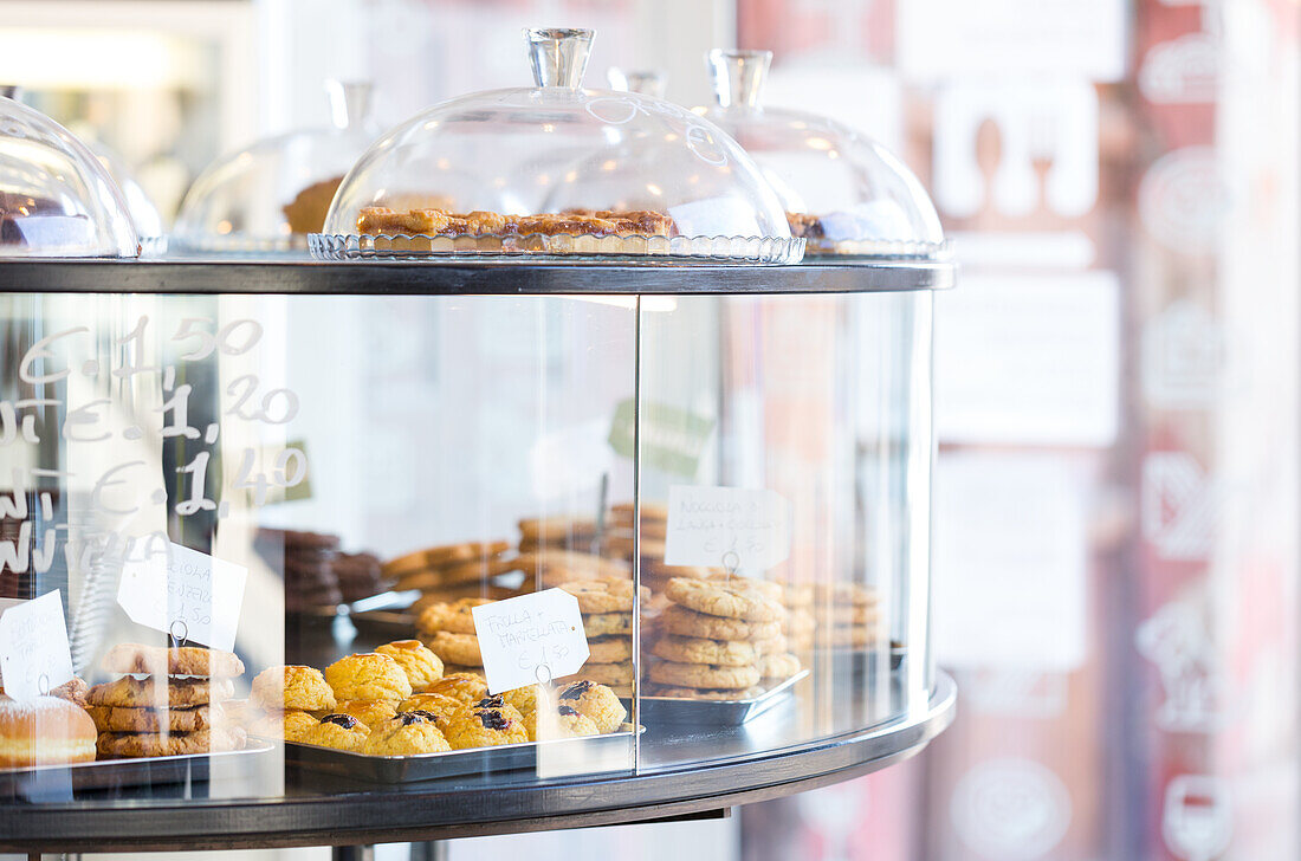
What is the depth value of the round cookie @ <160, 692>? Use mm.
1391 millimeters or so.
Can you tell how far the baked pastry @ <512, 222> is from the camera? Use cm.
About 145.4 centimeters from the camera.
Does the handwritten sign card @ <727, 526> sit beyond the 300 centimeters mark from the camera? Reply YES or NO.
NO.
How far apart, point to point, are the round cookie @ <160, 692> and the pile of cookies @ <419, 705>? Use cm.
Somewhere around 16.7 centimeters.
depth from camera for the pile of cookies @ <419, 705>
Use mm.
The depth is 1451 millimeters.
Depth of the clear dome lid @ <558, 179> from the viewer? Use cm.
Depth: 151.8 centimeters.
